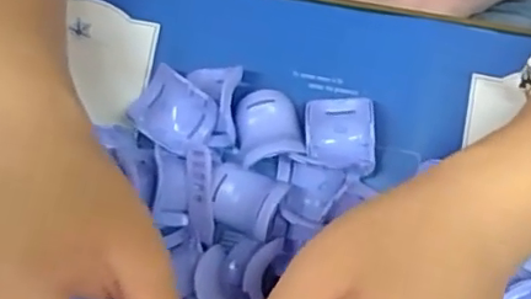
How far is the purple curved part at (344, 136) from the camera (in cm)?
31.7
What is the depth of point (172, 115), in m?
0.31
